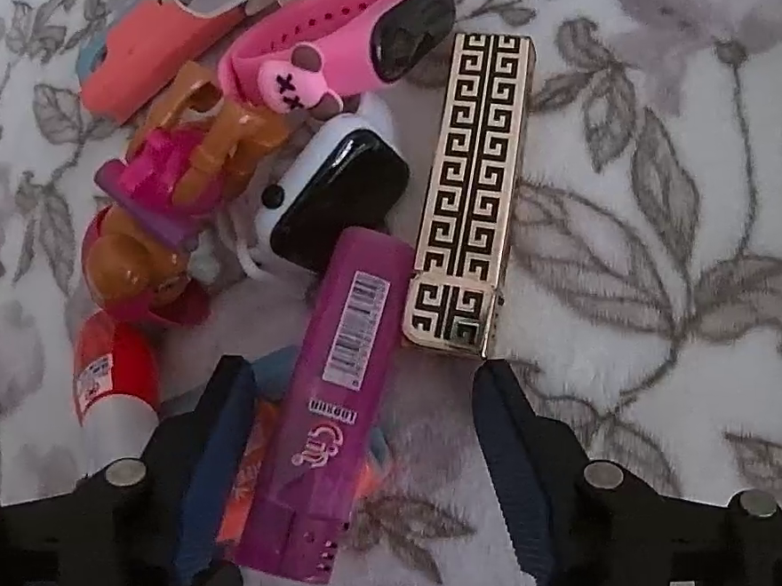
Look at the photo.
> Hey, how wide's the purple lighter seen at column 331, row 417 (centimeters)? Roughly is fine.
2
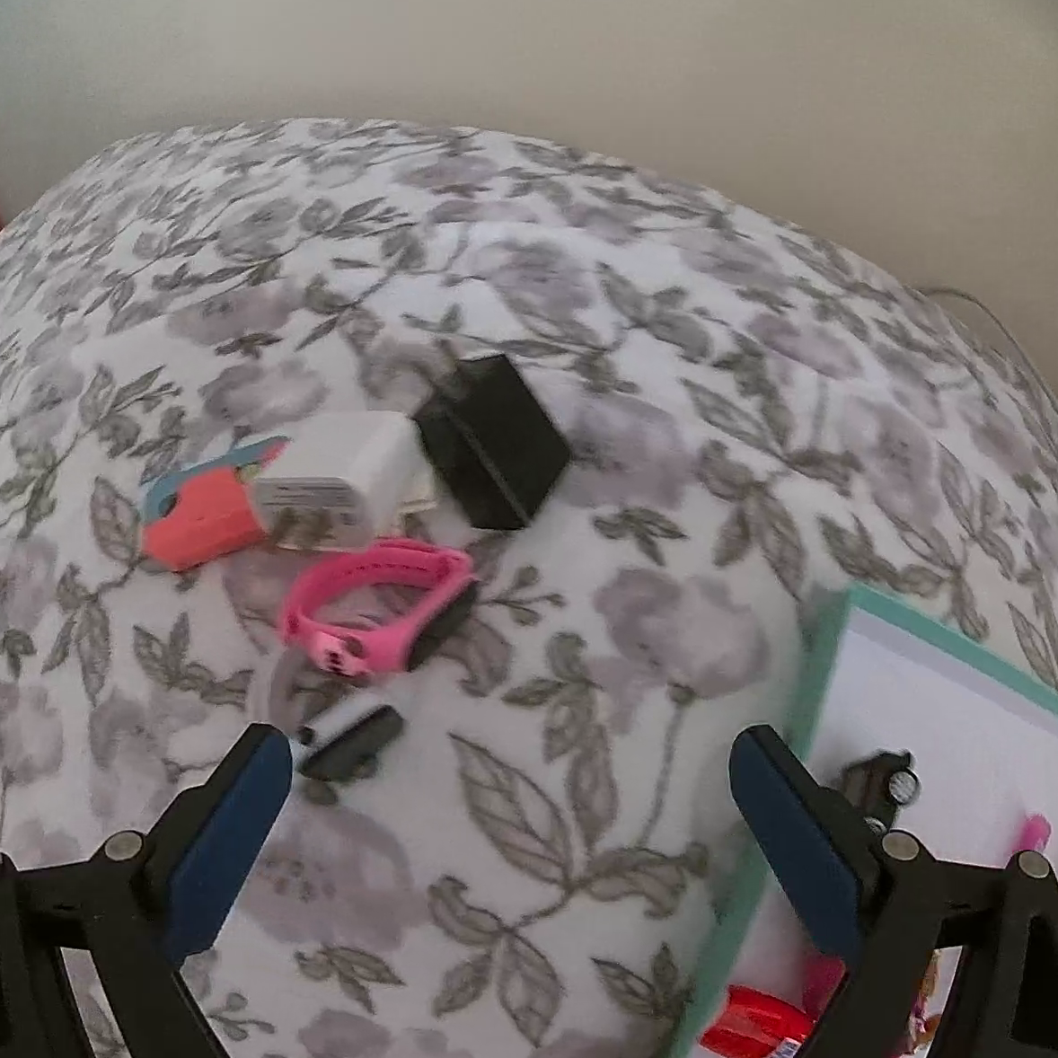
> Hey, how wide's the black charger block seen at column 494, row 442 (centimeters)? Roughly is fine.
5
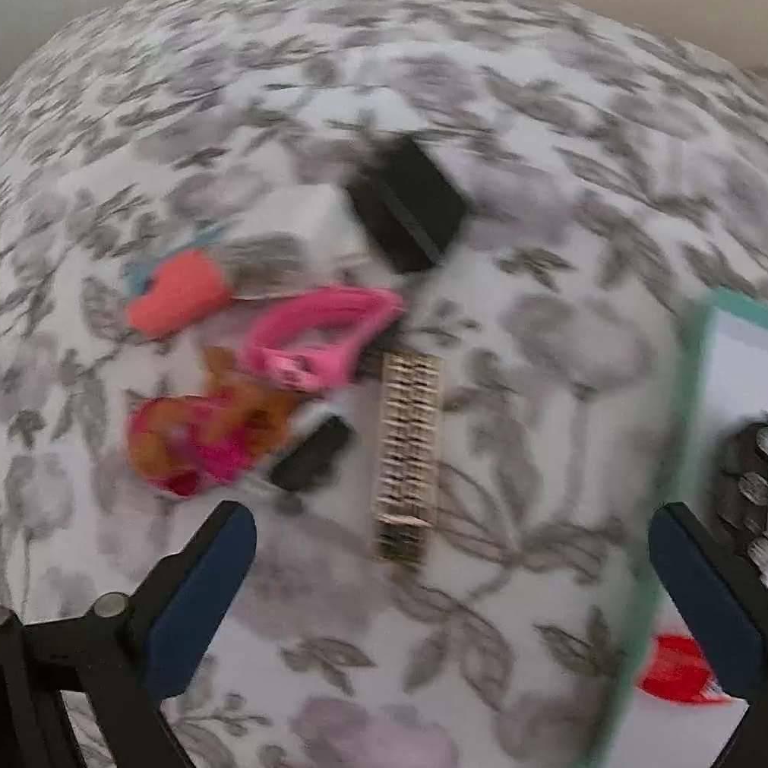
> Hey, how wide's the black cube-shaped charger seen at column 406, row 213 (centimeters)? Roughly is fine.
5
